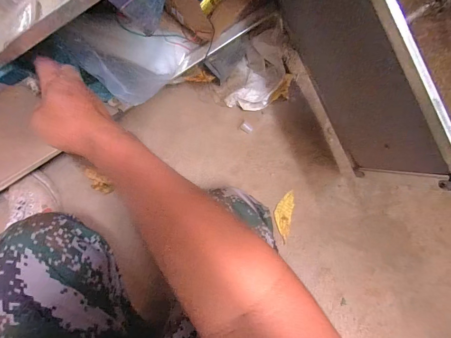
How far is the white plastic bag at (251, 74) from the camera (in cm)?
59.0
